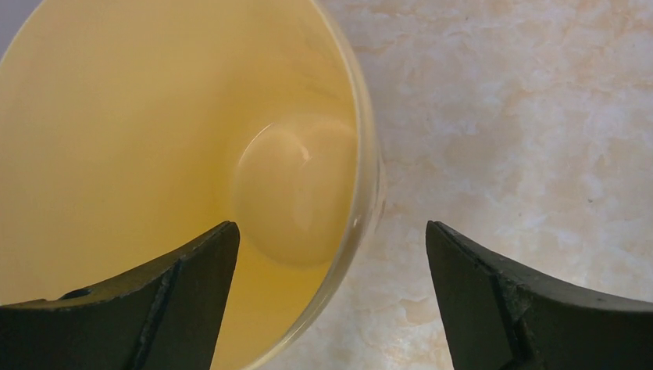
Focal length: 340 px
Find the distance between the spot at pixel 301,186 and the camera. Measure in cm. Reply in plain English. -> Somewhere near 34 cm.
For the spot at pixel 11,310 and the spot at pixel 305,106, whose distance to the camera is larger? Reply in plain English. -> Probably the spot at pixel 305,106.
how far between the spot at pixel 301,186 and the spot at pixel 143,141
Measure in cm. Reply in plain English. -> My estimate is 15 cm.
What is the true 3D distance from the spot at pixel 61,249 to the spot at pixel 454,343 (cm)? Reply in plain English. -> About 24 cm, straight-line.
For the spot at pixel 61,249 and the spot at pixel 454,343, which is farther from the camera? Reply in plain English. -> The spot at pixel 61,249 lies farther out.
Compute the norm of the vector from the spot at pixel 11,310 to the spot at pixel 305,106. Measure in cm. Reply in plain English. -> roughly 29 cm
